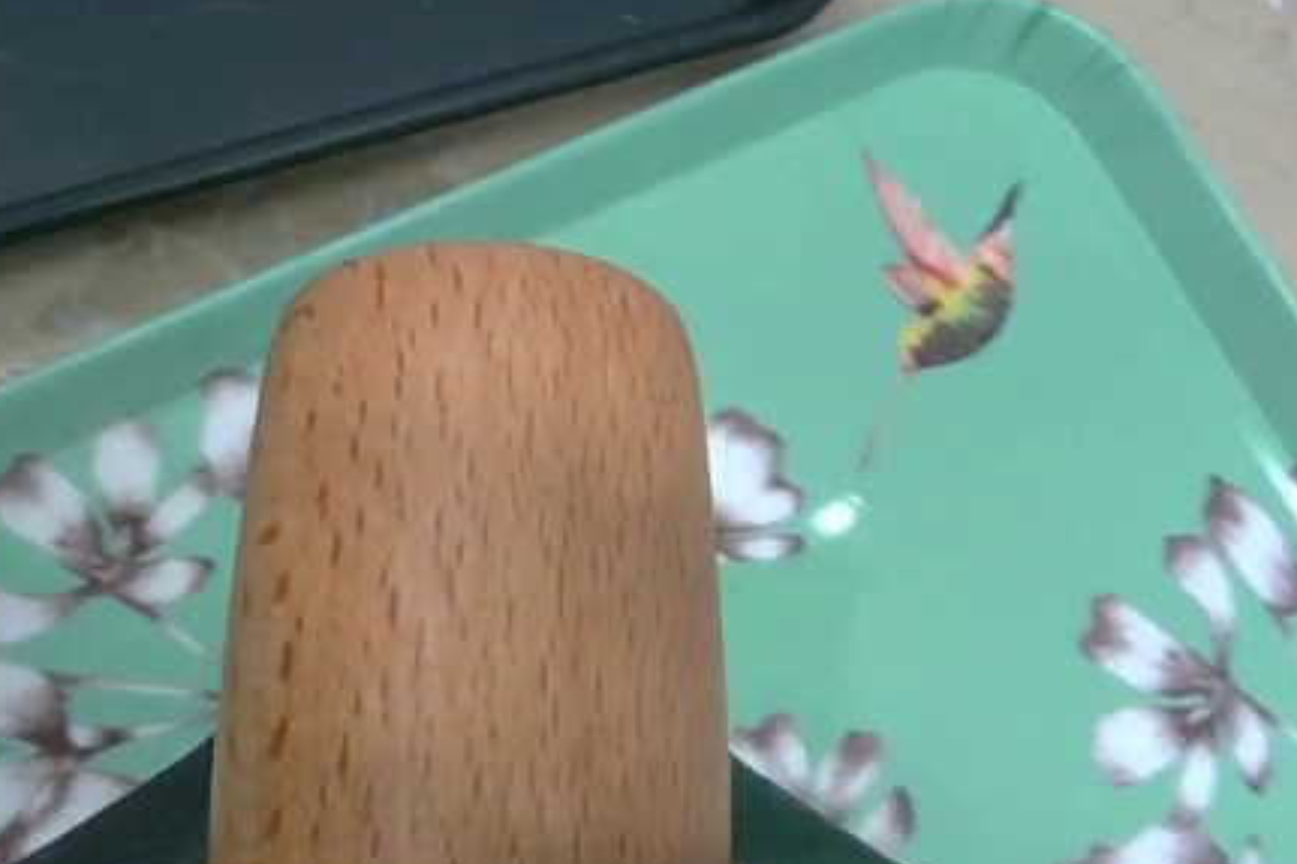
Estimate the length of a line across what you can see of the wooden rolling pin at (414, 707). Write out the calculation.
Real span ≈ 3.3 cm
Edges: (224, 707), (723, 707)
Span in the image = 723 − 224 = 499 px
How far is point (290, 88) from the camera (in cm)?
27.9
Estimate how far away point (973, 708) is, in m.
0.269
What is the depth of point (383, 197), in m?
0.278
